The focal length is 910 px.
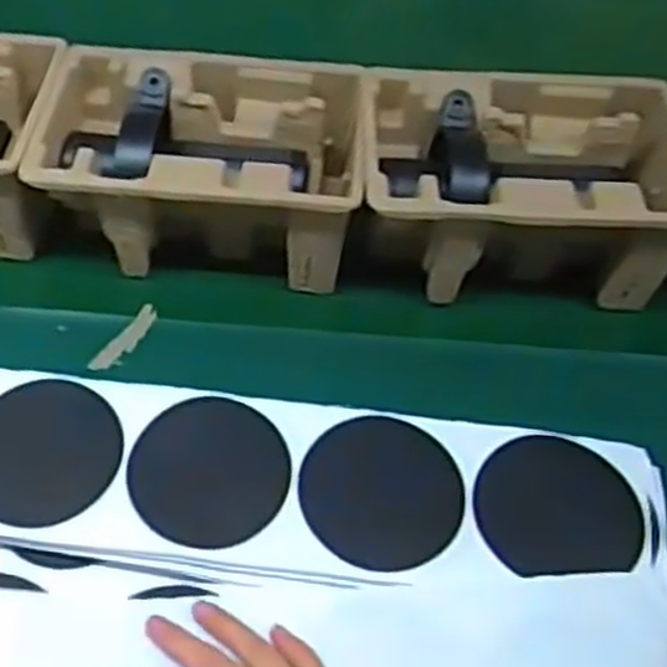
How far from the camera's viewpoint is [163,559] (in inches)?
20.25

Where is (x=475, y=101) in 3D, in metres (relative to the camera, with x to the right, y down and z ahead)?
(0.101, -0.166, 0.650)

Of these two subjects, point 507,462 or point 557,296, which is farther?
point 557,296

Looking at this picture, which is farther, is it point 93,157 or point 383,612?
point 93,157

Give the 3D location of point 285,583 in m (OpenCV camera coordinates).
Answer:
(-0.027, 0.134, 0.499)

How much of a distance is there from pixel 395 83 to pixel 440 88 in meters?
0.03

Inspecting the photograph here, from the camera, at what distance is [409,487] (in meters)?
0.54

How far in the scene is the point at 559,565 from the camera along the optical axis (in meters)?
0.51

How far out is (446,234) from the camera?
2.011ft

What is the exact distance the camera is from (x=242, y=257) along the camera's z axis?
0.70 meters

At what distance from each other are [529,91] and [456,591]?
351 millimetres

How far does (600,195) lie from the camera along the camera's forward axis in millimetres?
591

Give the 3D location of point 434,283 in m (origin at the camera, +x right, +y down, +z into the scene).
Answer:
(0.072, -0.036, 0.661)

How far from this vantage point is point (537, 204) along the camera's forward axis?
58.2 centimetres

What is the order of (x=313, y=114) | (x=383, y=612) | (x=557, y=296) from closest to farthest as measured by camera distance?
(x=383, y=612)
(x=313, y=114)
(x=557, y=296)

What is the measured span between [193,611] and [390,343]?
0.28m

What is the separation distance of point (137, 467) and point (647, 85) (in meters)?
0.45

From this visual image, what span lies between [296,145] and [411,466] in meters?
0.25

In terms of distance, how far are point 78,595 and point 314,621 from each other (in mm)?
125

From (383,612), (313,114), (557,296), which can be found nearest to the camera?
(383,612)

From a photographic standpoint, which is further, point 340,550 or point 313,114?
point 313,114

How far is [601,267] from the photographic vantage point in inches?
25.75

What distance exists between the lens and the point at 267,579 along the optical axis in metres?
0.50
